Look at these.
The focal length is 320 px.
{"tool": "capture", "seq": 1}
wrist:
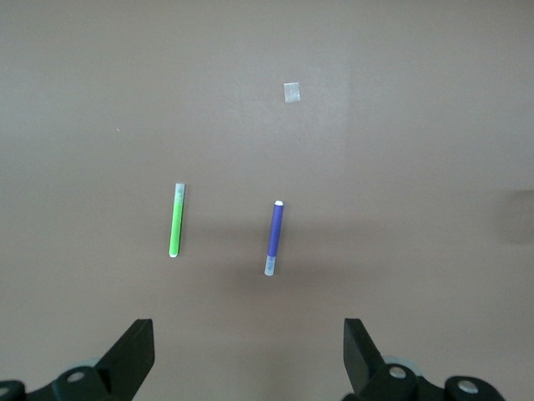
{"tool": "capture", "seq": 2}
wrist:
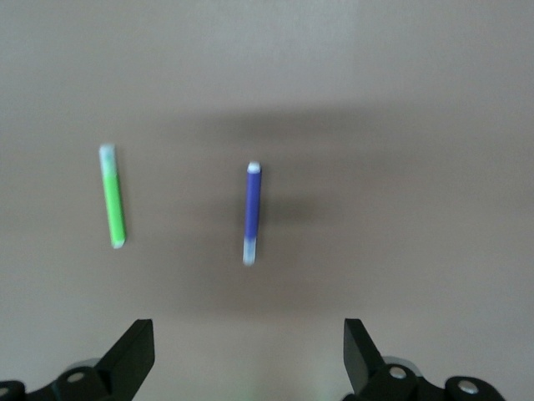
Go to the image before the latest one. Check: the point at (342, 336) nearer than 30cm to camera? nope
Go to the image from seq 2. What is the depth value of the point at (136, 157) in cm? Maybe 38cm.
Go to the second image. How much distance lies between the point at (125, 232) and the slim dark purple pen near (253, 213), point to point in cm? It's about 17cm.
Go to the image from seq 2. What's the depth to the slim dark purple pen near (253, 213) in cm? About 39cm from the camera.
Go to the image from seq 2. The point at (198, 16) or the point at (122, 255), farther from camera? The farther one is the point at (122, 255).
